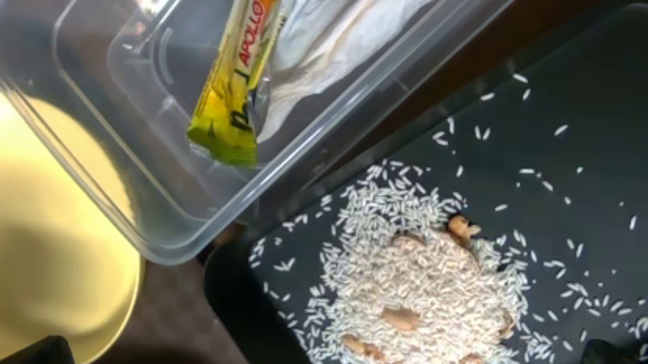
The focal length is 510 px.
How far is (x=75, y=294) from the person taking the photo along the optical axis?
0.335m

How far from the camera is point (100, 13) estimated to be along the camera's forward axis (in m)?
0.247

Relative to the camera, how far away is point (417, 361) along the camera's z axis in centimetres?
27.6

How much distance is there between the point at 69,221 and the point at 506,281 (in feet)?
0.887

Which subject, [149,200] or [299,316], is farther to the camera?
[299,316]

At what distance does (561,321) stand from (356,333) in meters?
0.108

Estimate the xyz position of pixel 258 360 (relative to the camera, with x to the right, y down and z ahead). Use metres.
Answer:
(-0.039, 0.106, 0.299)

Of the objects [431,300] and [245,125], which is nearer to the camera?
[245,125]

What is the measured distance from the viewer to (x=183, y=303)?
1.036 ft

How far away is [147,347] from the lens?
0.328m

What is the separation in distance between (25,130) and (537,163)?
1.007ft

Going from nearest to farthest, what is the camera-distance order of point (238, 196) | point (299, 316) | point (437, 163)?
1. point (238, 196)
2. point (437, 163)
3. point (299, 316)

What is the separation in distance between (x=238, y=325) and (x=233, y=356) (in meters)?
0.026

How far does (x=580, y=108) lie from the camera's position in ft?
0.801

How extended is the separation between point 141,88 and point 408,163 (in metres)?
0.160

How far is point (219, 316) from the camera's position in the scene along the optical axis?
11.92 inches

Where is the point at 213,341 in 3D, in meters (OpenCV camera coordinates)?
(-0.070, 0.100, 0.315)

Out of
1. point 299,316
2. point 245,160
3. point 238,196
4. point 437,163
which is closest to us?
point 238,196

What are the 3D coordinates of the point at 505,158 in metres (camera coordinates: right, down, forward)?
(0.091, -0.012, 0.256)

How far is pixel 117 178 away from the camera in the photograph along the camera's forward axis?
217 millimetres

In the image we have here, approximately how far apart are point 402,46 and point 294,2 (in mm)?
56

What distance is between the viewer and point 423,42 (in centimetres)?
25.0
